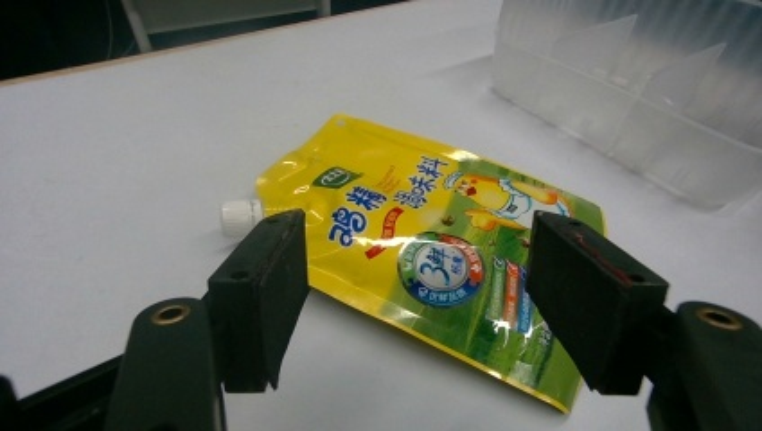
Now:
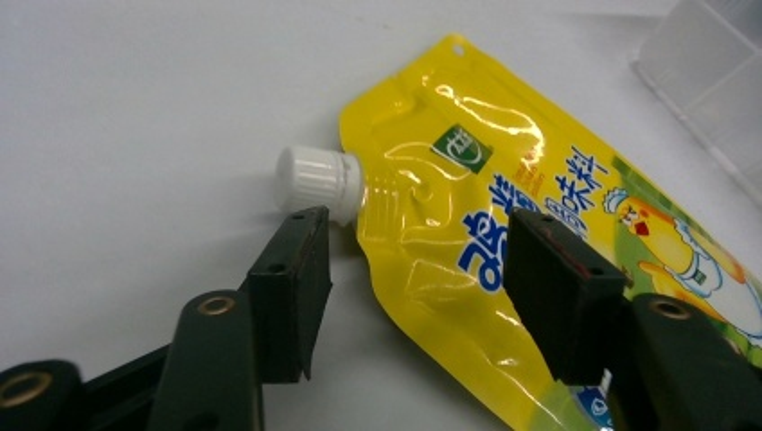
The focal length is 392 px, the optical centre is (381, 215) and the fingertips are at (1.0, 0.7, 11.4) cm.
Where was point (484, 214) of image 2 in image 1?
[342, 208]
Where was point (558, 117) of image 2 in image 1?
[413, 141]
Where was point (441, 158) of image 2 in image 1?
[319, 187]
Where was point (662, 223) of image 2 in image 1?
[488, 184]
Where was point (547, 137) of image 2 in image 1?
[402, 155]
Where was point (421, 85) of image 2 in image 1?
[313, 150]
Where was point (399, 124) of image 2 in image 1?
[295, 176]
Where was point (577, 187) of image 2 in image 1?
[425, 180]
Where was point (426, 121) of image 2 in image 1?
[313, 169]
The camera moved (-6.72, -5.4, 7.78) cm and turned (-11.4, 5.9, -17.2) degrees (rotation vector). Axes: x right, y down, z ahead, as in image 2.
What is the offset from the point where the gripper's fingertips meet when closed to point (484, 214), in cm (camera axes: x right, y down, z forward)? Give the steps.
In image 1: (342, 208)
Lens distortion: small
With the camera's turn undone = (342, 208) rotated by (11.4, -5.9, 17.2) degrees = (316, 111)
Shift in x = 316 - 484 = -168 px
Pixels from centre = 316 - 381 = -65 px
Depth = (focal length × move right - pixels from centre × move ahead) / shift = (392 × (-6.72) - (-65) × 7.78) / (-168) = (-2634.24 - (-505.7)) / (-168) = -2128.54 / (-168) = 12.7 cm
Right of the camera = (x - centre x) × depth / focal length = (484 - 381) × 12.7 / 392 = 3.3 cm
Down from the camera = (y - centre y) × depth / focal length = (214 - 215) × 12.7 / 392 = 0.0 cm
From the fingertips = (right, down, depth) - fingertips = (3.3, 0.0, 12.7) - (1.0, 0.7, 11.4) = (2.3, -0.7, 1.3) cm
Is that point where the fingertips would close? maybe
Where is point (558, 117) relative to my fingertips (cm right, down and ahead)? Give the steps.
In image 1: (413, 141)
Lens distortion: small
With the camera's turn undone = (413, 141) rotated by (11.4, -5.9, 17.2) degrees = (407, 65)
Shift in x = 407 - 558 = -151 px
Pixels from centre = 407 - 381 = 26 px
Depth = (focal length × move right - pixels from centre × move ahead) / shift = (392 × (-6.72) - 26 × 7.78) / (-151) = (-2634.24 - 202.28) / (-151) = -2836.52 / (-151) = 18.8 cm
Right of the camera = (x - centre x) × depth / focal length = (558 - 381) × 18.8 / 392 = 8.5 cm
Down from the camera = (y - centre y) × depth / focal length = (117 - 215) × 18.8 / 392 = -4.7 cm
From the fingertips = (right, down, depth) - fingertips = (8.5, -4.7, 18.8) - (1.0, 0.7, 11.4) = (7.5, -5.4, 7.4) cm
Is that point where the fingertips would close? no
